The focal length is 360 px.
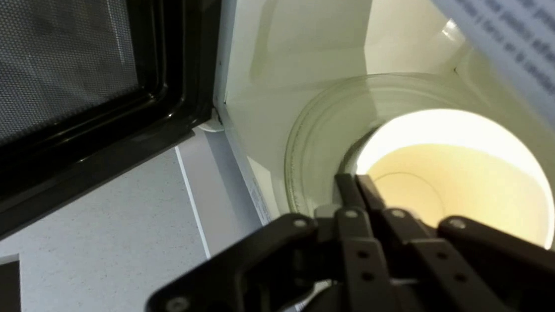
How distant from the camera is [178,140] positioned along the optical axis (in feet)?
1.080

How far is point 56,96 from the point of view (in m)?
0.249

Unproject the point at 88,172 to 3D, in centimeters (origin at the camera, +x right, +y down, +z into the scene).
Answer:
(-14.2, 1.2, 27.7)

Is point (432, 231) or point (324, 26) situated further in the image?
point (324, 26)

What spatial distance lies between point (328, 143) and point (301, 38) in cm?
9.4

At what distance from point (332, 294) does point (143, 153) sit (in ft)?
0.833

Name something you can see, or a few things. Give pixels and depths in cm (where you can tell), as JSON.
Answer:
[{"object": "printed label", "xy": [536, 45], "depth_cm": 8.3}, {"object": "glass turntable", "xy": [312, 129]}, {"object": "round cup", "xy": [441, 189]}]

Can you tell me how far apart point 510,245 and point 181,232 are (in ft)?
2.595

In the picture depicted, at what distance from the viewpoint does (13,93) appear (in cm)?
22.7

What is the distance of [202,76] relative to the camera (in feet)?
0.966

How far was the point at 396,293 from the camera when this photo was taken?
0.293 ft

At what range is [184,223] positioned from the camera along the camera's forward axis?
843 millimetres

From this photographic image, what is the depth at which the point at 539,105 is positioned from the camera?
8.4 cm

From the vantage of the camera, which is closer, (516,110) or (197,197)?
(197,197)

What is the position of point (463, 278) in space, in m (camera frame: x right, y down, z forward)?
(0.045, 0.030, 0.087)

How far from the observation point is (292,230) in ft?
0.376

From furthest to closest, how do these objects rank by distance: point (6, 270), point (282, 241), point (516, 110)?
point (6, 270) > point (516, 110) > point (282, 241)

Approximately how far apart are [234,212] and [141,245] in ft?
1.850
